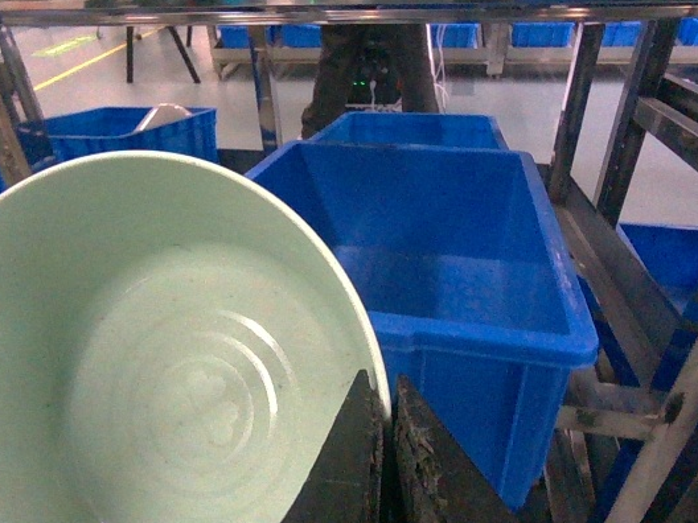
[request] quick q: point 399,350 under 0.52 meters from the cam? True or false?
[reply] True
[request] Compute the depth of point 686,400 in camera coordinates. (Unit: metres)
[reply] 0.529 meters
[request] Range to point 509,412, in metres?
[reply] 0.384 meters
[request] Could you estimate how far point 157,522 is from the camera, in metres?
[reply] 0.140 meters
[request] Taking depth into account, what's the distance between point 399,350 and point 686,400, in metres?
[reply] 0.356 meters
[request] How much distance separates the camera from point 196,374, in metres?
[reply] 0.143 meters
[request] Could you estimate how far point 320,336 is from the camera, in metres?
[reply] 0.131 meters
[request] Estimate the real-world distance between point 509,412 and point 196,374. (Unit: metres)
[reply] 0.298 meters
